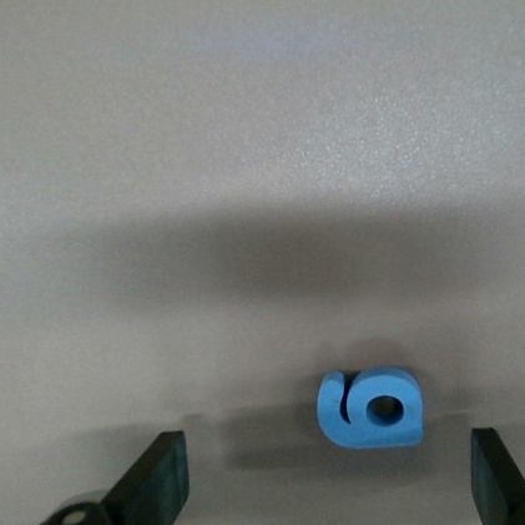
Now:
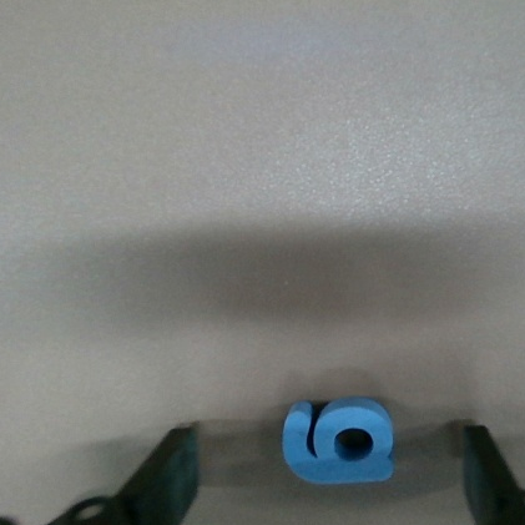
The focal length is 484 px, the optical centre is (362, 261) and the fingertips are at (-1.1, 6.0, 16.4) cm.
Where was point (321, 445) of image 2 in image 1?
[353, 412]
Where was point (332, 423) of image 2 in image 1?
[364, 391]
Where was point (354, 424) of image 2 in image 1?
[385, 392]
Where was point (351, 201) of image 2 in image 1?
[380, 177]
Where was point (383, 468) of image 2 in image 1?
[414, 433]
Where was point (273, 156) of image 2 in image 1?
[304, 134]
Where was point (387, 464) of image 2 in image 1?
[417, 429]
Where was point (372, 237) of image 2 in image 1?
[400, 212]
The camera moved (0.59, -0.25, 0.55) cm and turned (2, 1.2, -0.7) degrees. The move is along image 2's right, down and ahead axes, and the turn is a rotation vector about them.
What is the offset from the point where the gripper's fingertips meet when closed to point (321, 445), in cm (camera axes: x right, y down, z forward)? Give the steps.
Match in image 1: (353, 412)
Lens distortion: small
Corrected for the turn = (353, 412) rotated by (-2, -1.2, 0.7) degrees = (341, 431)
Parallax in x = 341 − 321 = 20 px
Pixels from centre = 341 − 362 = -21 px
Depth = (focal length × move right − pixels from centre × move ahead) / parallax = (484 × 0.59 − (-21) × 0.55) / 20 = (285.56 − (-11.55)) / 20 = 297.11 / 20 = 14.9 cm
Right of the camera = (x − centre x) × depth / focal length = (321 − 362) × 14.9 / 484 = -1.3 cm
Down from the camera = (y − centre y) × depth / focal length = (445 − 261) × 14.9 / 484 = 5.7 cm
Offset = (right, down, depth) − fingertips = (-1.3, 5.7, 14.9) − (-1.1, 6.0, 16.4) = (-0.2, -0.3, -1.5) cm
Would the fingertips close on that exact spot? yes
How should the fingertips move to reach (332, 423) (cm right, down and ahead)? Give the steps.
Match in image 1: (364, 391)
Lens distortion: small
Corrected for the turn = (364, 391) rotated by (-2, -1.2, 0.7) degrees = (352, 409)
Parallax in x = 352 − 332 = 20 px
Pixels from centre = 352 − 362 = -10 px
Depth = (focal length × move right − pixels from centre × move ahead) / parallax = (484 × 0.59 − (-10) × 0.55) / 20 = (285.56 − (-5.5)) / 20 = 291.06 / 20 = 14.6 cm
Right of the camera = (x − centre x) × depth / focal length = (332 − 362) × 14.6 / 484 = -0.9 cm
Down from the camera = (y − centre y) × depth / focal length = (423 − 261) × 14.6 / 484 = 4.9 cm
Offset = (right, down, depth) − fingertips = (-0.9, 4.9, 14.6) − (-1.1, 6.0, 16.4) = (0.2, -1.1, -1.8) cm
Would the fingertips close on that exact spot? maybe
